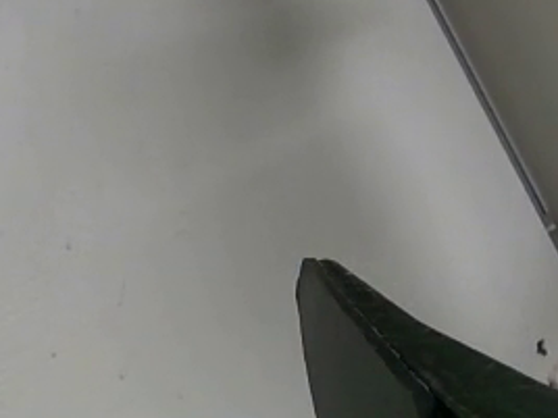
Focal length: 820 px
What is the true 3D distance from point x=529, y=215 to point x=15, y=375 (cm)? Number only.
49.2
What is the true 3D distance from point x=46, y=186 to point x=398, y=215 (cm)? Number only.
27.2
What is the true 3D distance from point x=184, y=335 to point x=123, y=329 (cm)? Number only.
3.6
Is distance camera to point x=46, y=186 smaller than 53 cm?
yes
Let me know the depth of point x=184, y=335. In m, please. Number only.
0.398
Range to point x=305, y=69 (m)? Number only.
0.545
